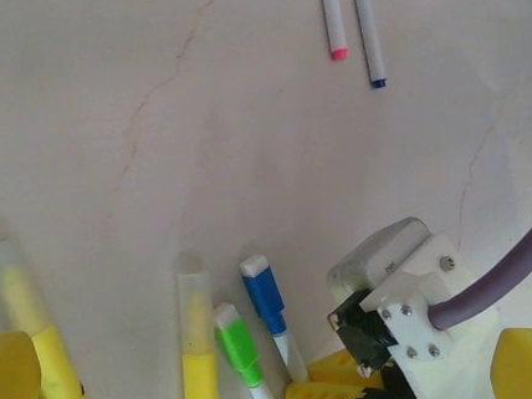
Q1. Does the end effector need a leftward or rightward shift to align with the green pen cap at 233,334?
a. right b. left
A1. b. left

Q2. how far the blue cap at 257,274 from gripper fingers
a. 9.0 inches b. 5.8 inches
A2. b. 5.8 inches

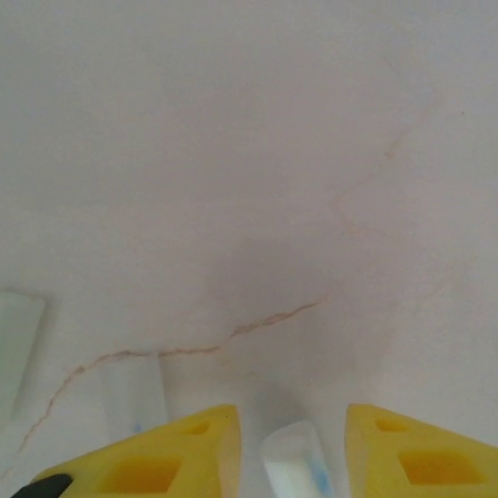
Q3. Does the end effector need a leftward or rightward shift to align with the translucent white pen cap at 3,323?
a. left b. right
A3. a. left

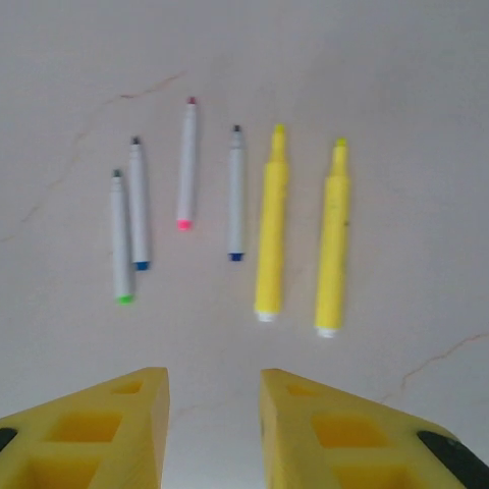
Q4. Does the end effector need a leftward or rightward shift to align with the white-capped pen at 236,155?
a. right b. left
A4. a. right

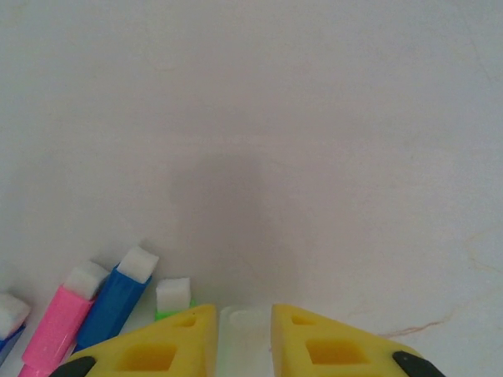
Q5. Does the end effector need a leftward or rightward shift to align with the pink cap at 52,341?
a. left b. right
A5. a. left

